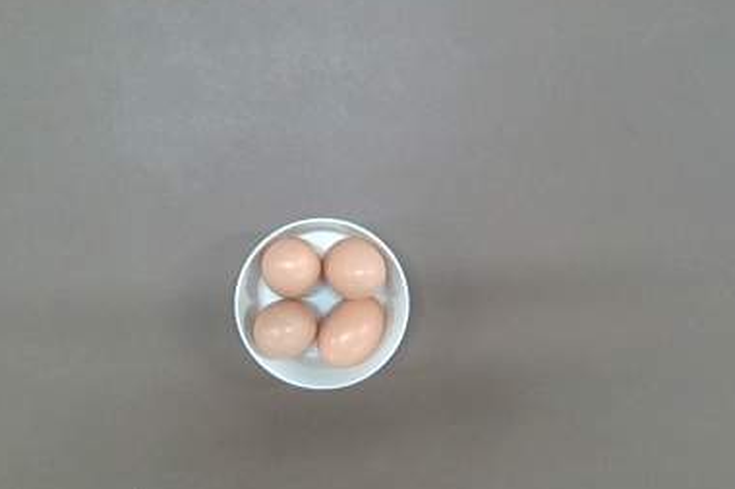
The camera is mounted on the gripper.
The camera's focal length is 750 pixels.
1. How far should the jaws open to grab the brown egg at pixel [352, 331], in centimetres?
I'd put it at 4.3 centimetres.
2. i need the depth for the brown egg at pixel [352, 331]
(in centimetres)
Roughly 51.4 centimetres.
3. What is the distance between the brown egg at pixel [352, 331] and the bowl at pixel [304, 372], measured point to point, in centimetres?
Straight line: 4.6 centimetres.
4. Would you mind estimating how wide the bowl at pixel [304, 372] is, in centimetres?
roughly 12.2 centimetres
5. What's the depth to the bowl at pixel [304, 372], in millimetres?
I'd say 526 millimetres.
